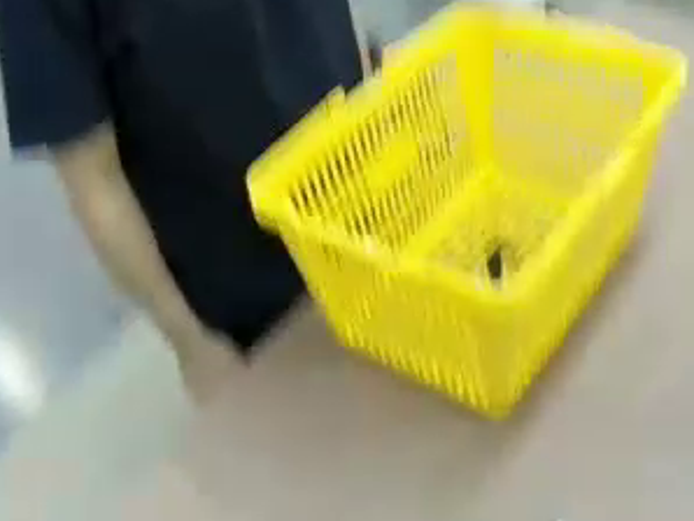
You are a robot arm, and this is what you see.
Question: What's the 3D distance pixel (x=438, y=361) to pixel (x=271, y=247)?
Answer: Around 305 millimetres

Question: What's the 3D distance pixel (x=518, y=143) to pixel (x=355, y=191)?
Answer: Around 214 millimetres

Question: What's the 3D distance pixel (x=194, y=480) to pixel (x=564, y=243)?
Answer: Around 380 millimetres

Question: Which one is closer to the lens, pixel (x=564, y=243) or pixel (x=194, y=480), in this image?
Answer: Pixel (x=564, y=243)

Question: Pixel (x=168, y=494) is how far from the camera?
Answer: Around 716 millimetres

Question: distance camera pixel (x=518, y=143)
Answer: Around 887 millimetres

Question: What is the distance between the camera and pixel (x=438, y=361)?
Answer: Around 696 millimetres

